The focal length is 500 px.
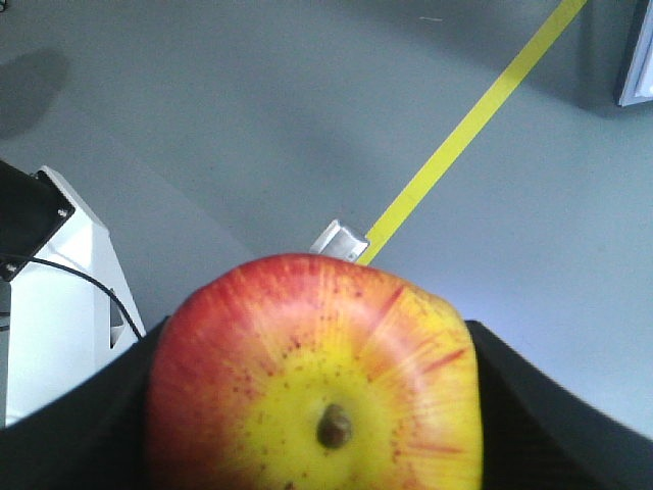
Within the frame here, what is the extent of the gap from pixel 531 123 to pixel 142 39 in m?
1.313

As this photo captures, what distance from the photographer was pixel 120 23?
1.826 meters

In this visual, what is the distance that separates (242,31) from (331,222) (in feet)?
2.392

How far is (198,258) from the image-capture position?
1341 mm

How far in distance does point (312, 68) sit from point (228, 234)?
1.784 feet

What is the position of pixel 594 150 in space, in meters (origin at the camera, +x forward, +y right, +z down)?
(1.177, 0.622, -0.178)

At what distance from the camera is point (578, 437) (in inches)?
2.88

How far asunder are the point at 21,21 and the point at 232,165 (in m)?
1.240

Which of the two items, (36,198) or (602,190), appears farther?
(602,190)

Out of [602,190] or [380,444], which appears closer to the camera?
[380,444]

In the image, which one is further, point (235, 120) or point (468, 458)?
point (235, 120)

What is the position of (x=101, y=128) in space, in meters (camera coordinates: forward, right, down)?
(1.643, -0.721, -0.321)

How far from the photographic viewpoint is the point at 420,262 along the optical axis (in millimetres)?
1155

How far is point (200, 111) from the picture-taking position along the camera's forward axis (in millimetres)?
1551

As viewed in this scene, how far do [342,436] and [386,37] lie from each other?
4.912 feet

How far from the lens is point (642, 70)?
32.11 inches

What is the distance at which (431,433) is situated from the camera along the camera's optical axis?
88 mm

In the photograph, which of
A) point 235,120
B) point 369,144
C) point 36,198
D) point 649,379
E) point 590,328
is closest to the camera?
point 36,198

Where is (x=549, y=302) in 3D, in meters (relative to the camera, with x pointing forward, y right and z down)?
(1.065, 0.470, 0.158)

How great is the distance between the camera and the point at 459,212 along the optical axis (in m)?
1.166

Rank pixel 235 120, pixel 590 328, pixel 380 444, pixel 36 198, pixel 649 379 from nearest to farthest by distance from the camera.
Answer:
pixel 380 444, pixel 36 198, pixel 649 379, pixel 590 328, pixel 235 120

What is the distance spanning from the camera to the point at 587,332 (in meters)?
1.031

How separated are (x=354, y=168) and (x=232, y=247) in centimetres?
38.1
